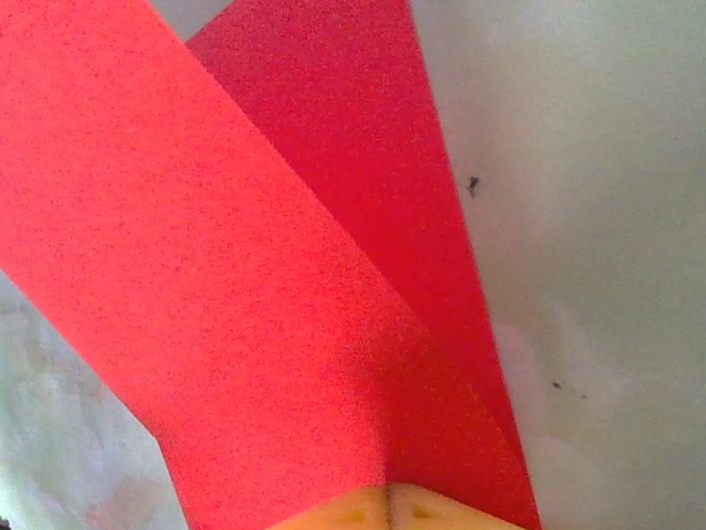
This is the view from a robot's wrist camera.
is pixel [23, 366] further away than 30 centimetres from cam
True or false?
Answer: False.
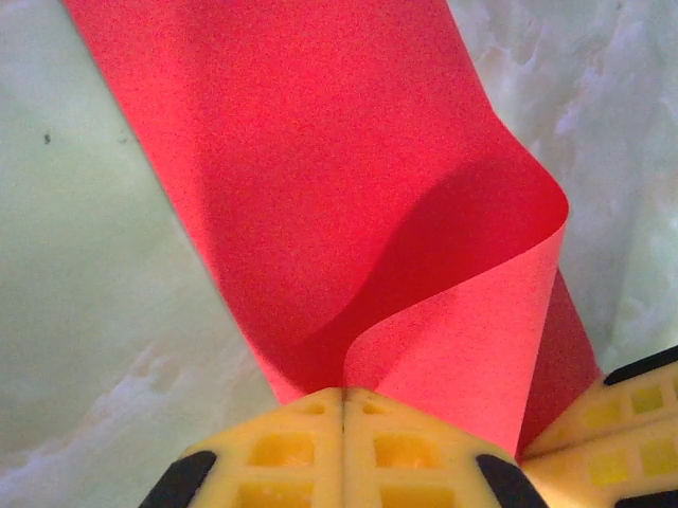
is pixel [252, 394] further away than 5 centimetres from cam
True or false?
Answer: True.
